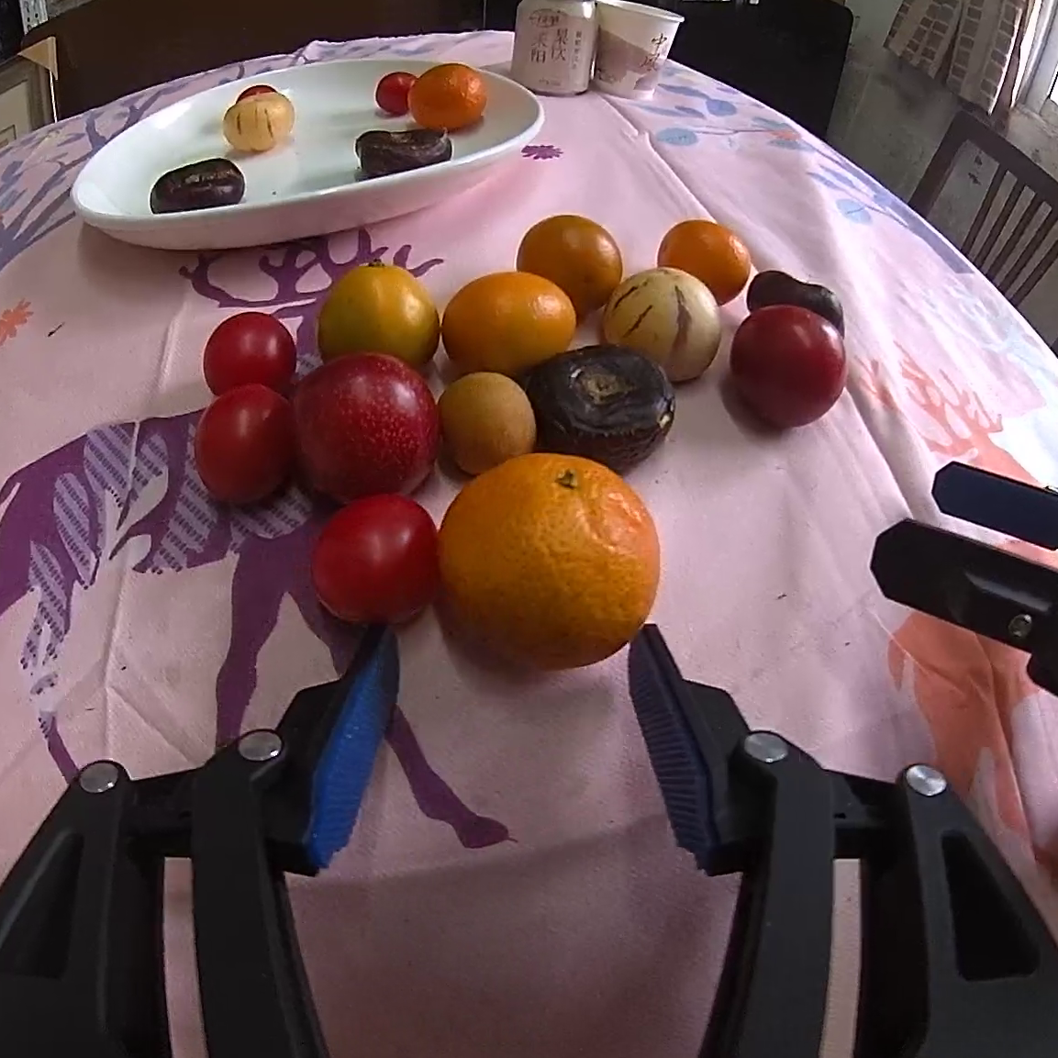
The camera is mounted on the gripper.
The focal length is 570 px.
Suppose a fan blew on the white plate seen at (324,204) from the side that faces the centre of the picture. Which way would it get pushed, left or right? Answer: left
Printing this photo line by line beginning at the top, would the paper cup start printing earlier than the orange seen at (548,547)? Answer: yes
What sign is the white plate seen at (324,204)'s horizontal offset from centre if rightward counts as positive, positive or negative? Answer: negative
Measuring distance in pixels from the image's bottom edge, which of the orange seen at (548,547) or the paper cup is closer? Answer: the orange
Moving straight at a fixed speed, which of the paper cup or the orange seen at (548,547) would take the camera fewer seconds to touch? Answer: the orange
